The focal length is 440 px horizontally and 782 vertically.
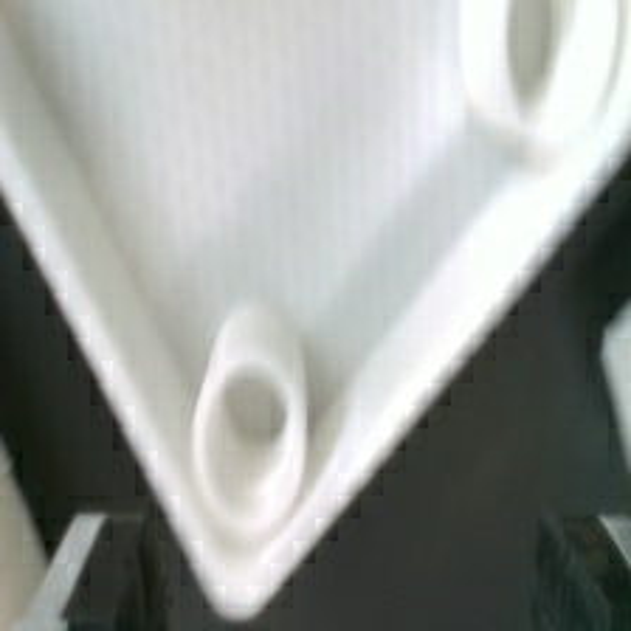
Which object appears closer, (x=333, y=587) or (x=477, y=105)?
(x=477, y=105)

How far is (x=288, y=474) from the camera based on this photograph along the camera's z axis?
0.478ft

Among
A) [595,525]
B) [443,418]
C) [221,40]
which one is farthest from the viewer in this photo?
[443,418]

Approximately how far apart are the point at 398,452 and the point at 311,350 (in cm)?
4.0

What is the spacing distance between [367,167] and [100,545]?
102 millimetres

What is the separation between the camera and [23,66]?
0.137 metres

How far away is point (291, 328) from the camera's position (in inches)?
6.04

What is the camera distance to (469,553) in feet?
0.569

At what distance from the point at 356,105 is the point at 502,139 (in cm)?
4.9

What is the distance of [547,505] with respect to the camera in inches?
6.78

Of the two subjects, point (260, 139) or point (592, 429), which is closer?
point (260, 139)

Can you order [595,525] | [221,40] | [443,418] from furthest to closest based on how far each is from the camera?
[443,418] → [221,40] → [595,525]

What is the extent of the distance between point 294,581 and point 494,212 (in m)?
0.105

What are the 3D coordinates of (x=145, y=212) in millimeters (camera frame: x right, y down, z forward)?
(-57, -18, 145)

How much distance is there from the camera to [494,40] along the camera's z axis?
13.7 centimetres

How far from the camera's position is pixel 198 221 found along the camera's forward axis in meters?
0.146

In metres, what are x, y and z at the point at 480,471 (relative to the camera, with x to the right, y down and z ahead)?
(0.060, 0.034, 0.168)

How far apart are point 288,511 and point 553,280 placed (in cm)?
10.3

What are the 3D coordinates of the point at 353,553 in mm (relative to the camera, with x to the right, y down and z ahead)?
(13, 52, 170)

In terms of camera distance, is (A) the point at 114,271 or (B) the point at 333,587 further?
(B) the point at 333,587

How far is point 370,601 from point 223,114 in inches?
4.56

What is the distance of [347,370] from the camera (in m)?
0.157

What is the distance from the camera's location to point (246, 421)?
0.157m
